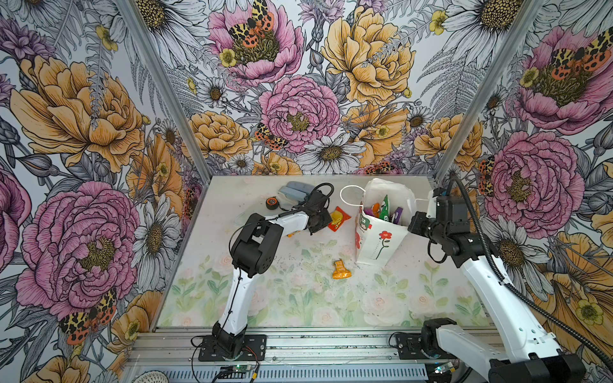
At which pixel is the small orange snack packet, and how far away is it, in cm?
(340, 272), 90.0 cm
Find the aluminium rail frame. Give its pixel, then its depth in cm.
(368, 347), 77.3 cm
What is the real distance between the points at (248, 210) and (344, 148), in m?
0.53
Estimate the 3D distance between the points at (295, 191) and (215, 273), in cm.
46.6
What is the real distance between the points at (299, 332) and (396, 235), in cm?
44.5
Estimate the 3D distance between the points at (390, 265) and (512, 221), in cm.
43.5
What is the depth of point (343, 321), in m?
0.81
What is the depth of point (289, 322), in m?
0.81
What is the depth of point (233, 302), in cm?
61.7
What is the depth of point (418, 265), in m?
0.94
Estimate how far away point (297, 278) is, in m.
0.90
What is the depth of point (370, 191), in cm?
90.5
